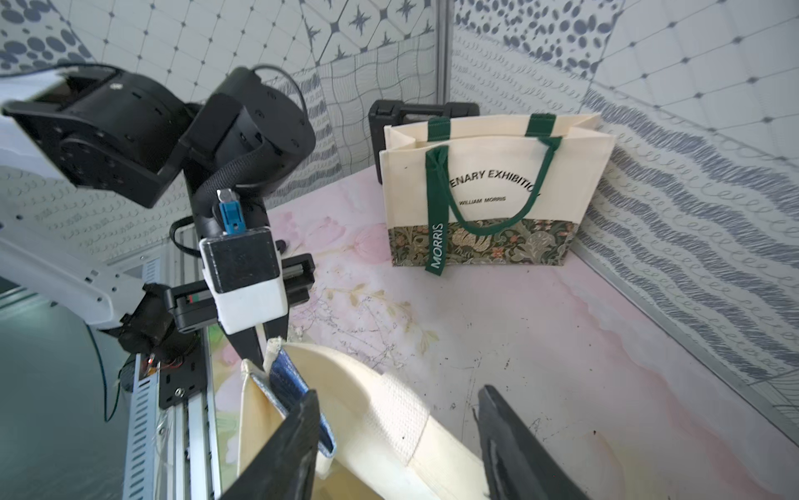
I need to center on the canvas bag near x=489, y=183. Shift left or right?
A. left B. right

B. right

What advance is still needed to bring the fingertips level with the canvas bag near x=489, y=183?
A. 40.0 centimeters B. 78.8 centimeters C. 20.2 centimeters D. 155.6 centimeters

A. 40.0 centimeters

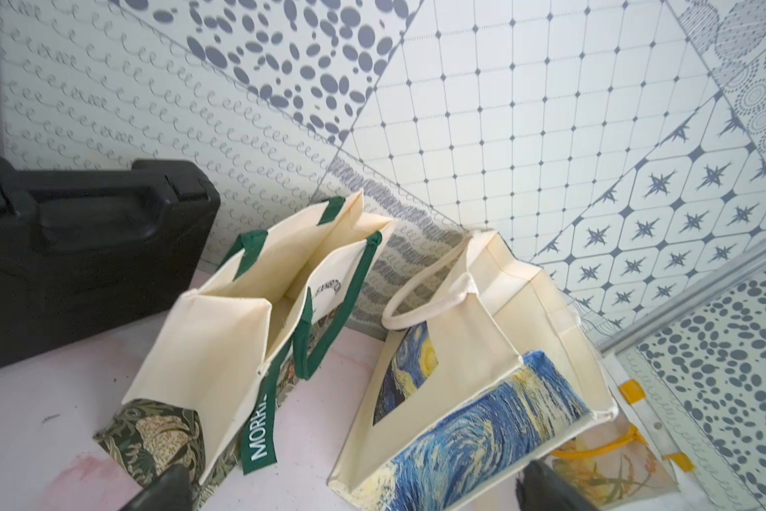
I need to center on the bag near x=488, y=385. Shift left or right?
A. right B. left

A. right

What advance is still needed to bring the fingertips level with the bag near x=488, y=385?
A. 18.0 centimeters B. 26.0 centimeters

A. 18.0 centimeters

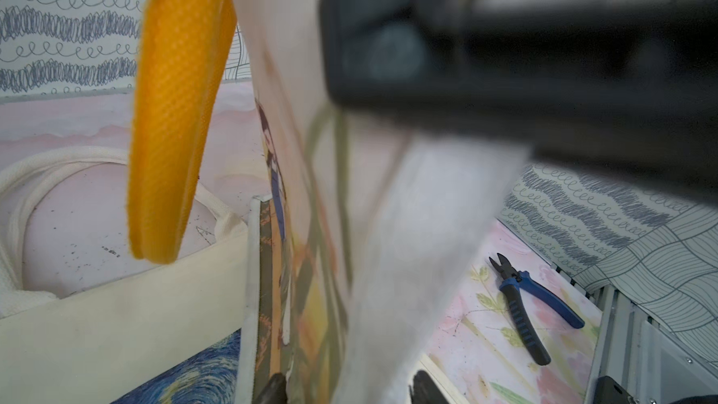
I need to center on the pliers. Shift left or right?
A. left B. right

B. right

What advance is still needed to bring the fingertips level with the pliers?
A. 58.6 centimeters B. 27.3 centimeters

B. 27.3 centimeters

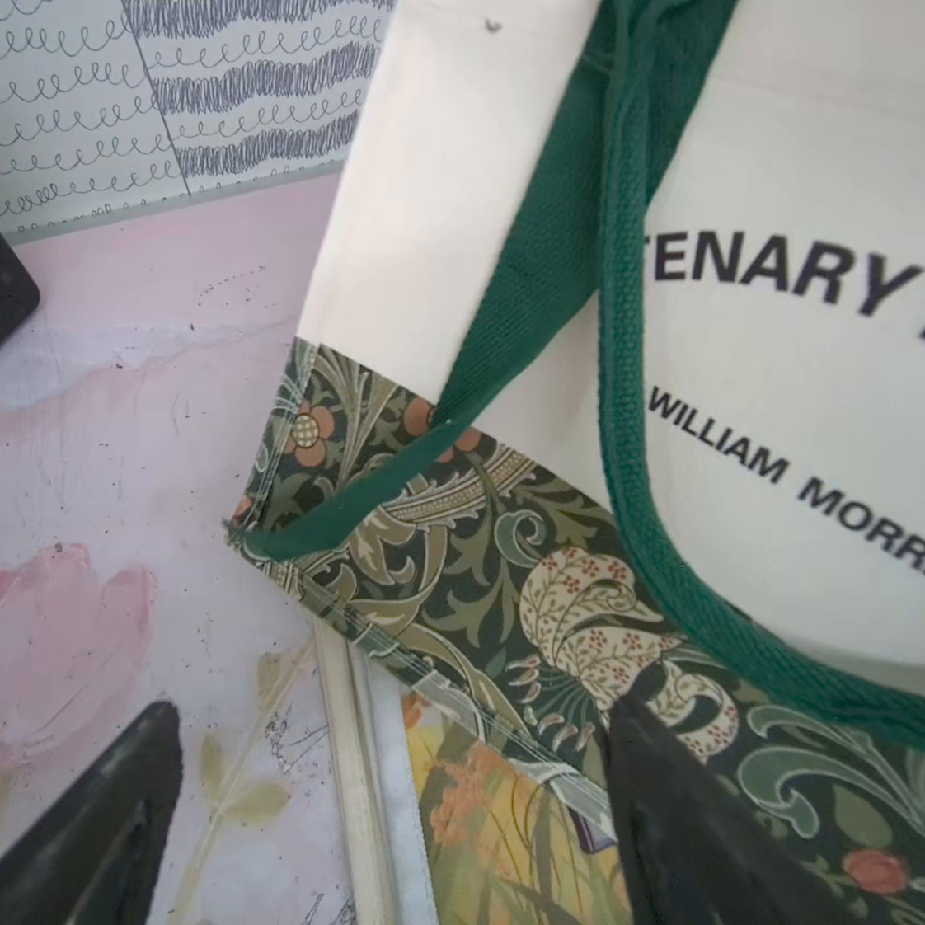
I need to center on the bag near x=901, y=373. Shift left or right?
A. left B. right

B. right

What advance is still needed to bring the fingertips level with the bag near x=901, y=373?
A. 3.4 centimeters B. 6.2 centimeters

B. 6.2 centimeters

